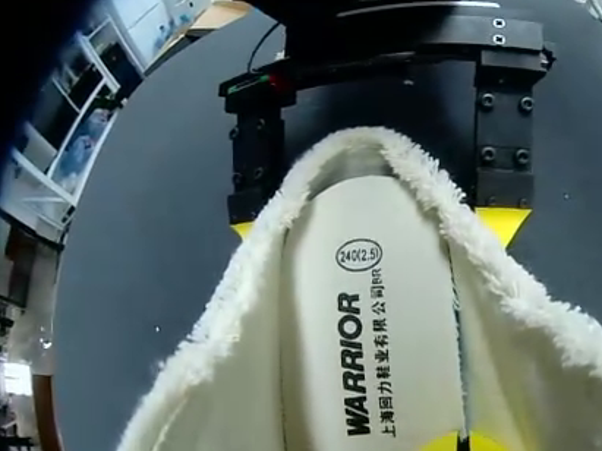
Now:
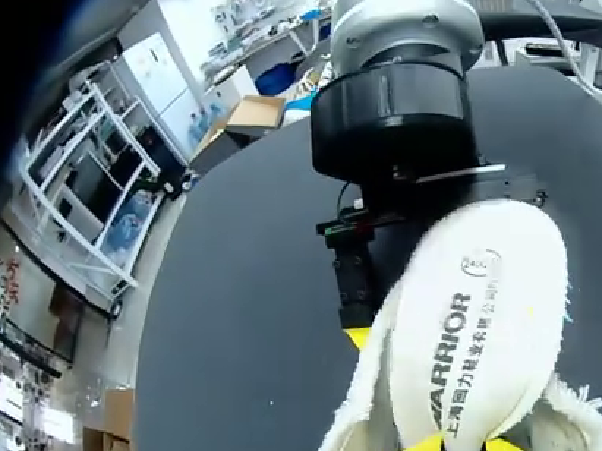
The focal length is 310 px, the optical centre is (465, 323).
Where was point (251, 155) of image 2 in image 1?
[198, 48]
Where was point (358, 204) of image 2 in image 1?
[278, 58]
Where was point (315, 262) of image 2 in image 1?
[230, 149]
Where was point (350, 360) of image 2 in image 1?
hidden
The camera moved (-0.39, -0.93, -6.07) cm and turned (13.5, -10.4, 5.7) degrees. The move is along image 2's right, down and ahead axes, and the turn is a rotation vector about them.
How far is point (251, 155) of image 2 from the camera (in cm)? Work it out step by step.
Match in image 1: (198, 48)
Lens distortion: too large to triangulate
Estimated depth ≈ 35.6 cm
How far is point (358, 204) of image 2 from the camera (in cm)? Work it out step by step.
Match in image 1: (278, 58)
Lens distortion: too large to triangulate
Estimated depth ≈ 17.3 cm
